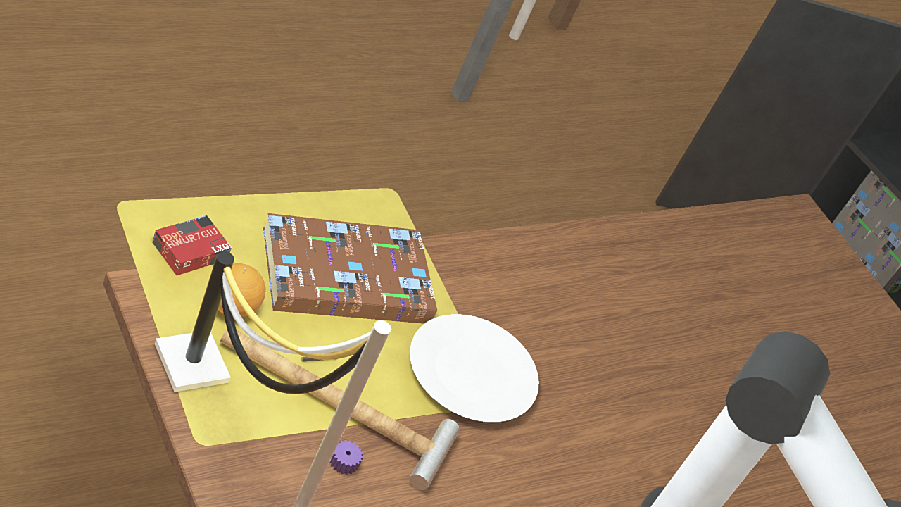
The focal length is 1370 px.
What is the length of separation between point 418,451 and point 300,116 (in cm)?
152.9

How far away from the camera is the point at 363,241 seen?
78.87 inches

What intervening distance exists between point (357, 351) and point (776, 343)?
46.5 cm

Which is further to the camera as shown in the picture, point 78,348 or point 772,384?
point 78,348

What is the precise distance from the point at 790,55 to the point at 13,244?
5.627 feet

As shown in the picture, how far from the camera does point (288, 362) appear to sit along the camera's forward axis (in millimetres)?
1805

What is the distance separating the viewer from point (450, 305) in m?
2.017

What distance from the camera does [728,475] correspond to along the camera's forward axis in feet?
5.102

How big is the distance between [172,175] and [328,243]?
1.019 meters

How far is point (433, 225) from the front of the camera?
3062 millimetres

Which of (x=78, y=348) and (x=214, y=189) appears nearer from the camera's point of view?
(x=78, y=348)

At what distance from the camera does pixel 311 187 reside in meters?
3.015

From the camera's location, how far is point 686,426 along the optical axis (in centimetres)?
200.8

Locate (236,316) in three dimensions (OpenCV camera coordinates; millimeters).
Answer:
(-255, 75, 1632)

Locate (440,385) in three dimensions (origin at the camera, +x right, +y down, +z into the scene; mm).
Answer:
(-13, 182, 1892)

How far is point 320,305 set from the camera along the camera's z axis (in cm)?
190.3
